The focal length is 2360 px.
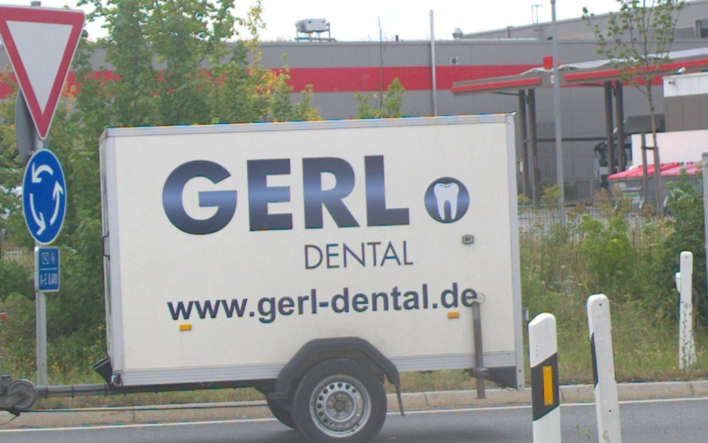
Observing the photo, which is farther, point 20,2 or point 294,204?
point 20,2

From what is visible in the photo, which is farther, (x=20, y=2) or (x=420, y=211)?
(x=20, y=2)

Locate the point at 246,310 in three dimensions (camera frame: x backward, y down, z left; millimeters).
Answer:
(-14824, 552, 674)

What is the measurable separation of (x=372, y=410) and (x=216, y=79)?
16.5 m

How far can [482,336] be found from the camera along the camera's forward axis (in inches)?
591

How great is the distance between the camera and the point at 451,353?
1500cm

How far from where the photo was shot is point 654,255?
3244 centimetres

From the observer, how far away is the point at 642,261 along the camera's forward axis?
32259 millimetres

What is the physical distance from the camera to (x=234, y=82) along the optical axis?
30158mm

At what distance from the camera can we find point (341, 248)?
1491 centimetres

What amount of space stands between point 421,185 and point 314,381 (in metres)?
1.58

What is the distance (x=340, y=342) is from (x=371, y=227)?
0.75 m

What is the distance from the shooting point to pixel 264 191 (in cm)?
1484

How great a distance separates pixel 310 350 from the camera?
48.8ft

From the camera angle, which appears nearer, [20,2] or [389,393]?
[389,393]

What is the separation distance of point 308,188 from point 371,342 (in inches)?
41.3

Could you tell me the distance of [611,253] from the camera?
106 feet

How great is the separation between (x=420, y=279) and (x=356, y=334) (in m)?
0.53

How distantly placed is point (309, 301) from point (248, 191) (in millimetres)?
786

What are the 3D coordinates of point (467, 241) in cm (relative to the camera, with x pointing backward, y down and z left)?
(-1502, 12, -72)

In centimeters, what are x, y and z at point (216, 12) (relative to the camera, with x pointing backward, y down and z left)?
(-3321, -291, 193)
